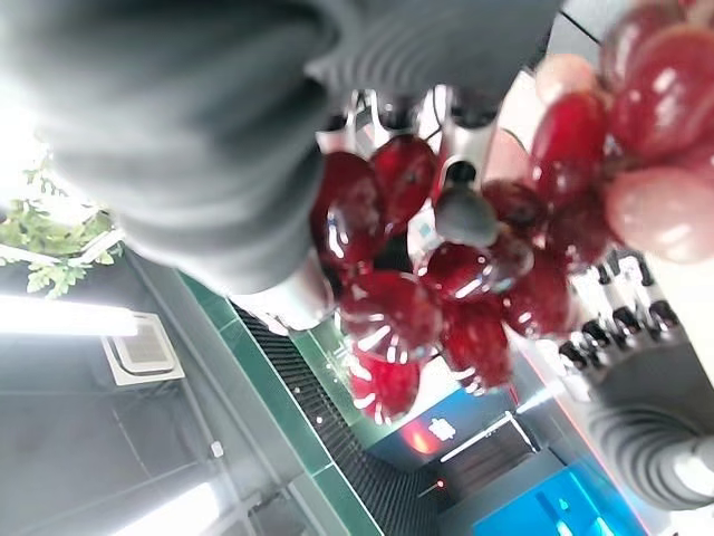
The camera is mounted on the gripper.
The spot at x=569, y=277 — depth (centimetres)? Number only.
14.1
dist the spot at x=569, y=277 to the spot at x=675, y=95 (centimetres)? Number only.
6.8
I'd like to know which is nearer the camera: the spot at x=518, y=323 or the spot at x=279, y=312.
spot at x=279, y=312
